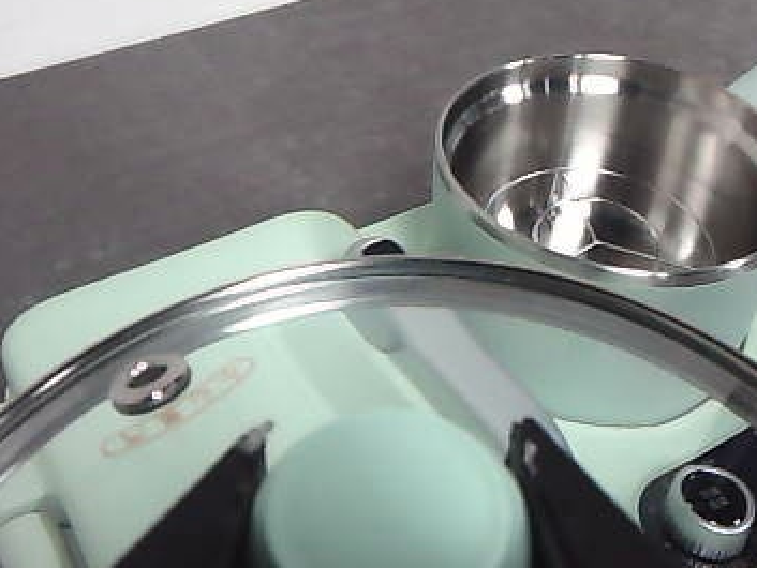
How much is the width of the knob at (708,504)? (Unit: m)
It measures about 0.031 m.

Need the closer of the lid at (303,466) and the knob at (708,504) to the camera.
Should be the lid.

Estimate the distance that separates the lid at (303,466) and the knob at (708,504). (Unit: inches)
Best guess: 12.0 in.

